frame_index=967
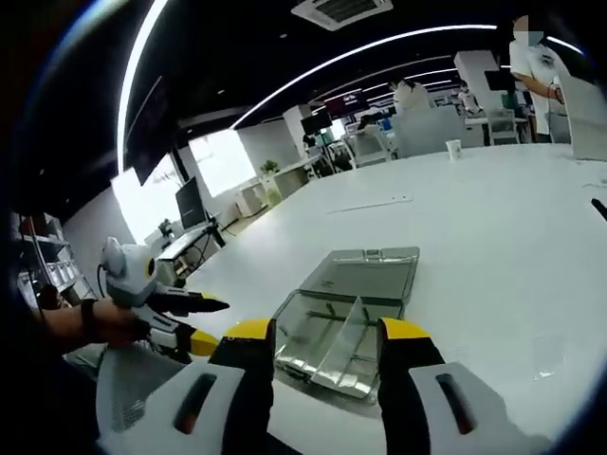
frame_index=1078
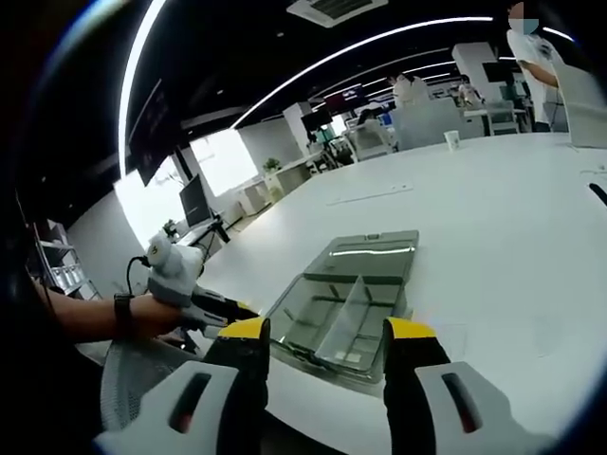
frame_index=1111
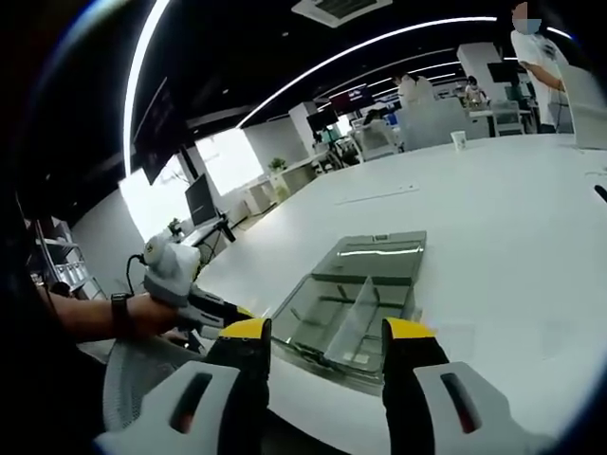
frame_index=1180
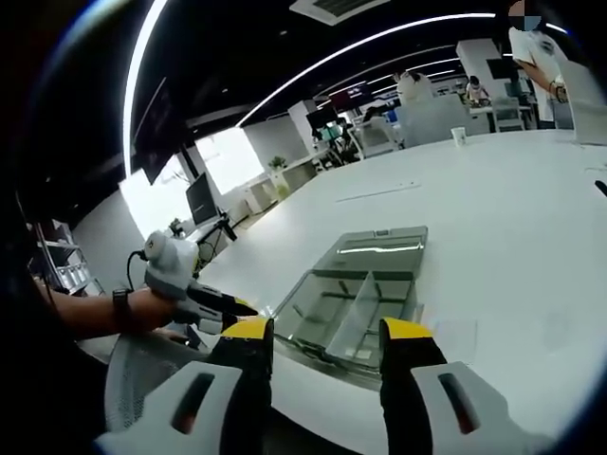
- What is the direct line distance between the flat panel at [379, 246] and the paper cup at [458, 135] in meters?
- Approximately 0.72 meters
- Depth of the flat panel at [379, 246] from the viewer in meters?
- Approximately 0.32 meters
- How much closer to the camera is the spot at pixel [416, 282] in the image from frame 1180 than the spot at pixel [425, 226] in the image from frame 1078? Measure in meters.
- 0.10 meters
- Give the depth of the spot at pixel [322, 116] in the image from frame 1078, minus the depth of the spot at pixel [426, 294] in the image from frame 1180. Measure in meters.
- 3.42 meters
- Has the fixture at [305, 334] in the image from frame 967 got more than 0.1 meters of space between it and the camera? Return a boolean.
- True
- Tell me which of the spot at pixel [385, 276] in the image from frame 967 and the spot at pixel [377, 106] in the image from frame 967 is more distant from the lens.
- The spot at pixel [377, 106] in the image from frame 967
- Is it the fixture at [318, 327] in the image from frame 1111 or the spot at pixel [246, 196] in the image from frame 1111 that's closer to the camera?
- The fixture at [318, 327] in the image from frame 1111
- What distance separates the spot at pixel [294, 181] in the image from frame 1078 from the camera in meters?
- Approximately 4.29 meters
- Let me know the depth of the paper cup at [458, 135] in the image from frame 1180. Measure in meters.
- Approximately 0.62 meters
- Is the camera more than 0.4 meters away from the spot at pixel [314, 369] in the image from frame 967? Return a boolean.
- False
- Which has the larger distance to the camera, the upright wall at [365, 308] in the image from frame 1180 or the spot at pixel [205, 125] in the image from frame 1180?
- The spot at pixel [205, 125] in the image from frame 1180
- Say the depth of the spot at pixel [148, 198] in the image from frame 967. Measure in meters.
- Approximately 3.05 meters
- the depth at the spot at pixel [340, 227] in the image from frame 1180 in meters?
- Approximately 0.50 meters
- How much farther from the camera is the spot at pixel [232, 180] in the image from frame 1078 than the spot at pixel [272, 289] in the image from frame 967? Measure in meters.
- 4.41 meters
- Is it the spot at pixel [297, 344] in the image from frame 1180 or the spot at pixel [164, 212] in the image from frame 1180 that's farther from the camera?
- The spot at pixel [164, 212] in the image from frame 1180
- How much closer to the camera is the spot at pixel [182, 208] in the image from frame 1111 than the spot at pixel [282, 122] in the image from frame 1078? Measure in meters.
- 2.30 meters
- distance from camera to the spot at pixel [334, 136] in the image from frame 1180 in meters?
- Approximately 4.06 meters
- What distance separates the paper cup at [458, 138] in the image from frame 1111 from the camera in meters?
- Approximately 0.63 meters
